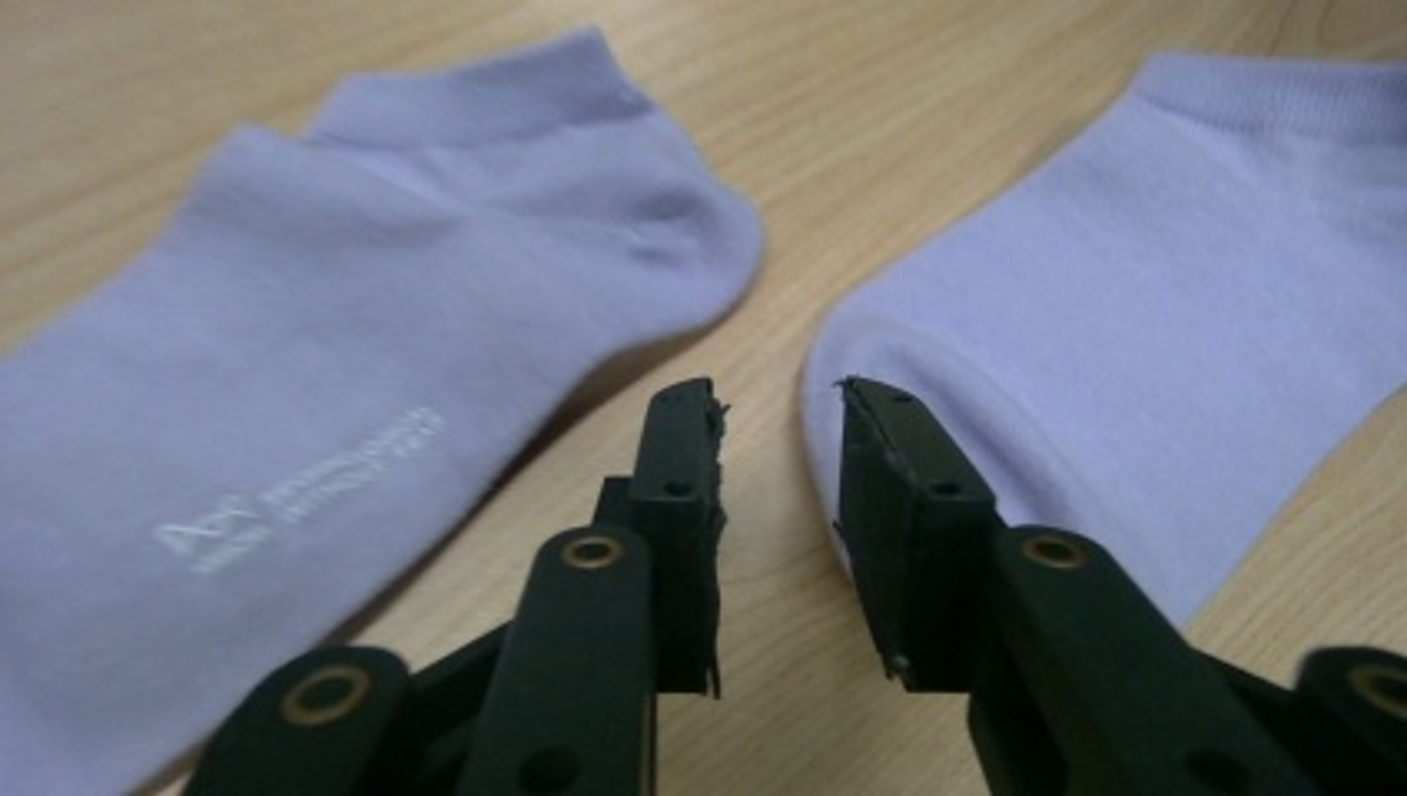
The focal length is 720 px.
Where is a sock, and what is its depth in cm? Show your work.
Pixel: (1139, 330)
Edges: (1030, 175), (1282, 500)
Size in pixels = √((1282 - 1030)² + (500 - 175)²) = 411 px
True size ≈ 8.5 cm
Distance = focal length × true size / size in pixels = 720 × 8.5 / 411 = 14.9 cm
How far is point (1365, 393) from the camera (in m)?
0.149
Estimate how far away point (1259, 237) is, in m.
0.164
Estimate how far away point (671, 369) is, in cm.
14.0
